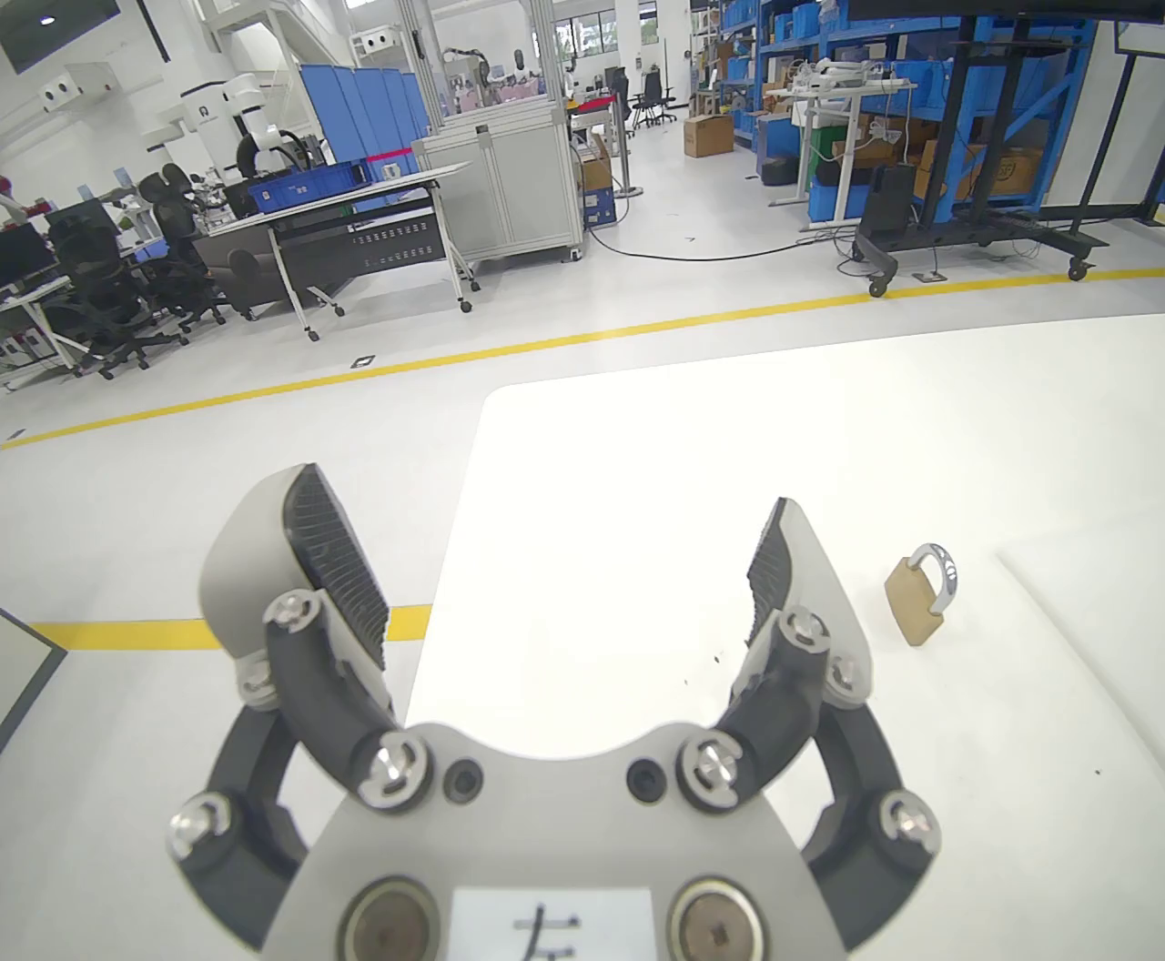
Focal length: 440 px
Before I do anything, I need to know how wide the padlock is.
37 mm.
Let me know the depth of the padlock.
252 mm.
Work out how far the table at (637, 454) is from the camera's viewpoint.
419 mm.
